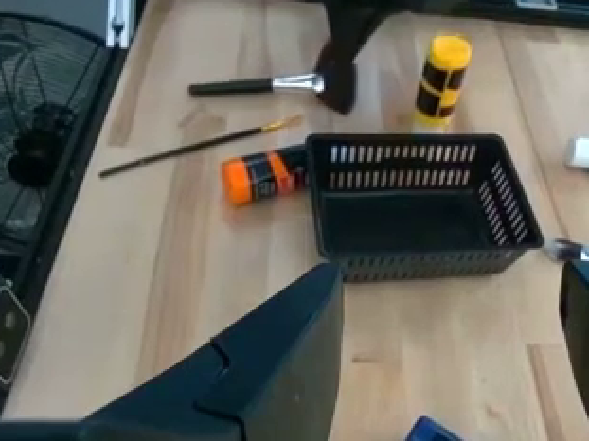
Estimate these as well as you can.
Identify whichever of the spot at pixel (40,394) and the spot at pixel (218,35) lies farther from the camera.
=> spot at pixel (218,35)
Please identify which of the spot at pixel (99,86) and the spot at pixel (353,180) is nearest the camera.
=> spot at pixel (353,180)
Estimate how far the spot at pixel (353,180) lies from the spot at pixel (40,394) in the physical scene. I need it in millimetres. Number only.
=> 246
